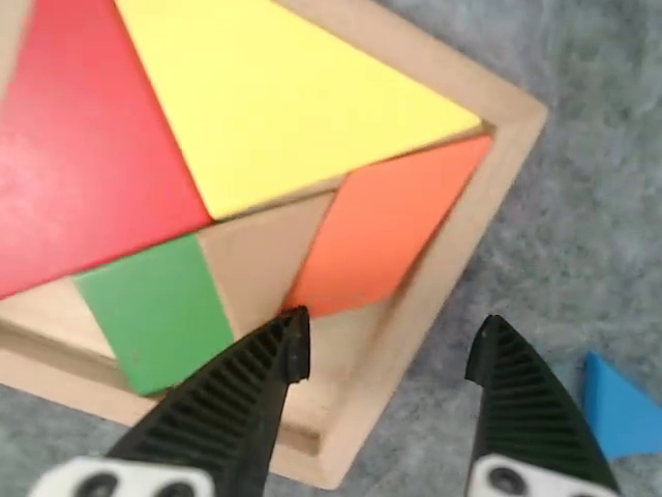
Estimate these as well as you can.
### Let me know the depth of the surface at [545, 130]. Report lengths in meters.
approx. 0.123 m

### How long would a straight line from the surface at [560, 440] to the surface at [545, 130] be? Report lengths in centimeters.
approx. 7.8 cm

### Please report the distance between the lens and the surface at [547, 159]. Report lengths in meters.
approx. 0.125 m

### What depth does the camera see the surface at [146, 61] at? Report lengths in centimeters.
approx. 10.1 cm

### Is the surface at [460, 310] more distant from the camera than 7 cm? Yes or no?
yes

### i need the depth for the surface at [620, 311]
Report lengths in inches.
approx. 5.5 in

